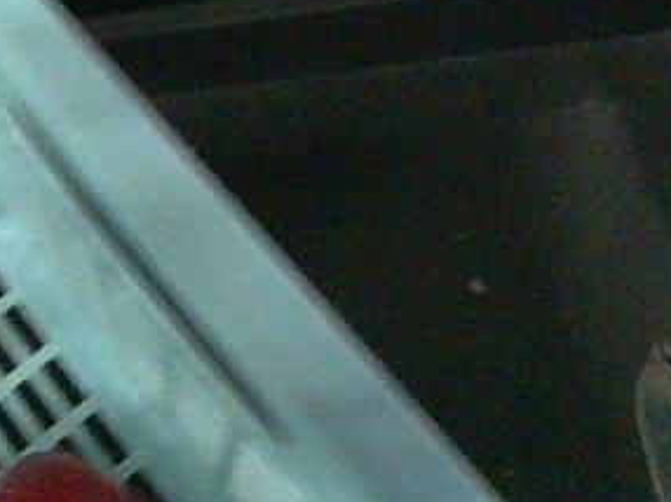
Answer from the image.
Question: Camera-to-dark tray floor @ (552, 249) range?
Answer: Somewhere near 63.0 cm.

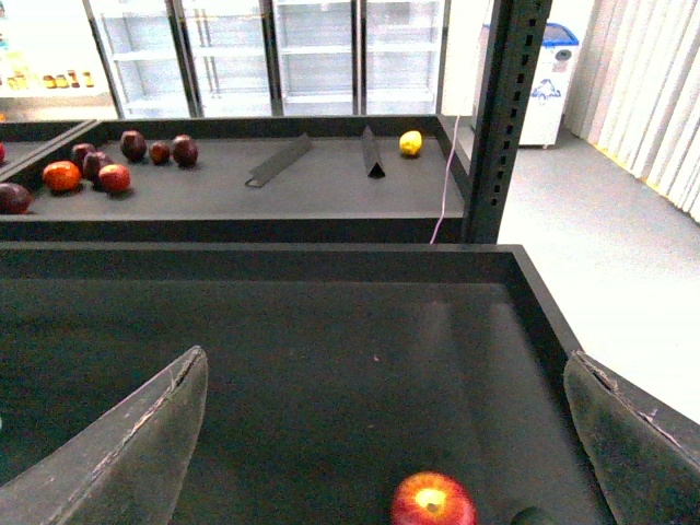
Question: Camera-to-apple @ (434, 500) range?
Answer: Somewhere near 40.8 cm.

